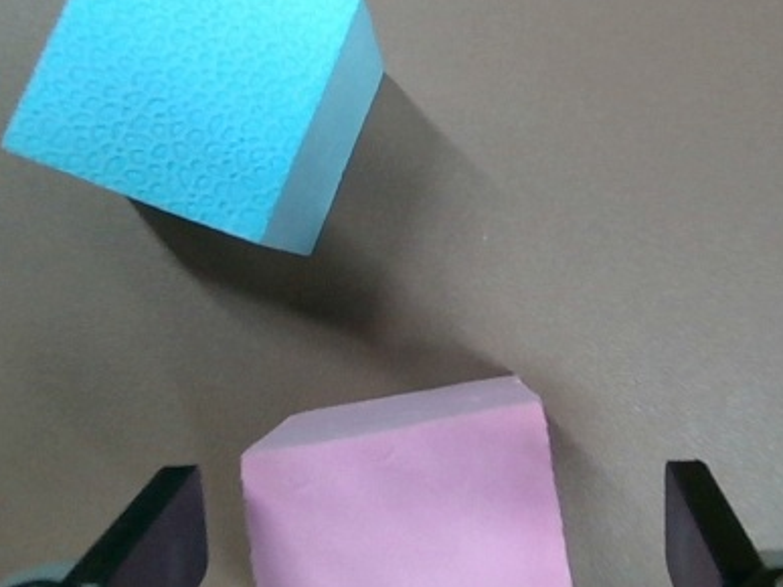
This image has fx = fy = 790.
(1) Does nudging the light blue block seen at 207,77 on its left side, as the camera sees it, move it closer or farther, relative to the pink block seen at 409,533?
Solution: closer
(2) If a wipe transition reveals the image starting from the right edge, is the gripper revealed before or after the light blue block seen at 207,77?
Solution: before
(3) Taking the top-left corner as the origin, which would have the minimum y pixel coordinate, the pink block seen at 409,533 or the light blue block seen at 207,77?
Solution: the light blue block
